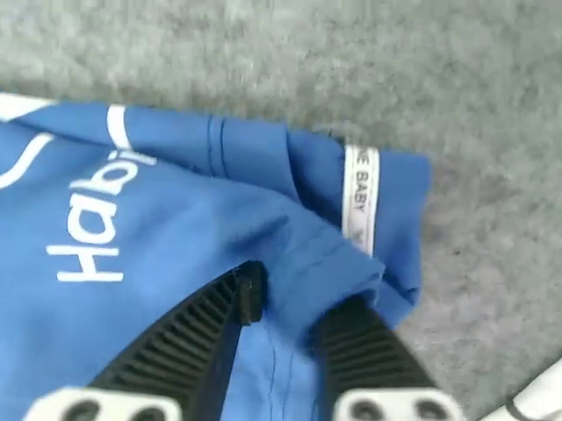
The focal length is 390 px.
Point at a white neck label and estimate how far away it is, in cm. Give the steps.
Location: (360, 197)
Edge pixels: (343, 199), (377, 200)
Span in pixels = √((377 - 343)² + (200 - 199)²) = 34 px
Actual span ≈ 1.2 cm
Depth = focal length × actual span / span in pixels = 390 × 1.2 / 34 = 13.8 cm
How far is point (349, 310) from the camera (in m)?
0.110
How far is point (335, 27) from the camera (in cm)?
12.4
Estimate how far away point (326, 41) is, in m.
0.125
